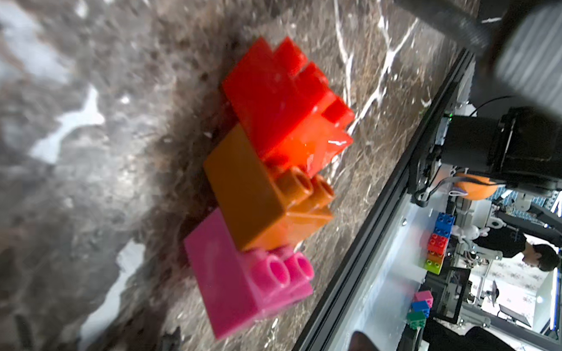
Q: Pick the farther one: the spot at [33, 281] or the spot at [237, 84].
A: I'd go with the spot at [237, 84].
Q: Tell me how far into the scene the spot at [169, 47] sits, measured from the camera. Measure in cm. No need to be exact.
A: 8 centimetres, roughly.
Q: please estimate depth for the spot at [76, 251]
Measure in cm. No need to be exact.
A: Close to 7 centimetres.
Q: Depth of the spot at [78, 60] from the viewer? Measure in cm. No need to be exact.
A: The spot at [78, 60] sits about 6 centimetres away.
Q: What is the true 3D distance from the spot at [156, 200] to the spot at [169, 47]? Measure in cm. No need to be exact.
A: Around 4 centimetres.
Q: checking depth order, the spot at [370, 111] or the spot at [156, 200] nearer the camera?
A: Looks like the spot at [156, 200].
